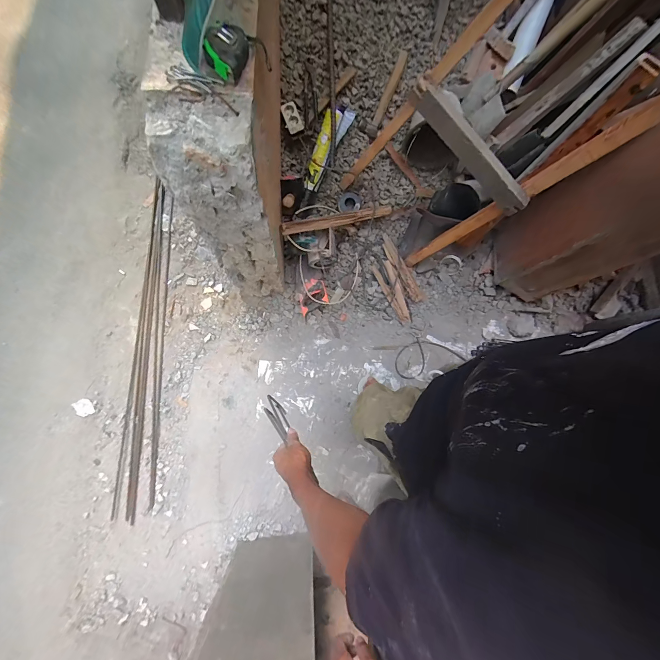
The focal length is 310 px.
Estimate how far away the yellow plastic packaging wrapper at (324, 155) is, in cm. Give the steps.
Endpoints: (335, 110), (309, 191)
True size ~ 31.8 cm
Size in the image = sqrt((335 - 309)**2 + (191 - 110)**2) = 85 px
Depth = focal length * true size / size in the image = 310 * 31.8 / 85 = 116.0 cm
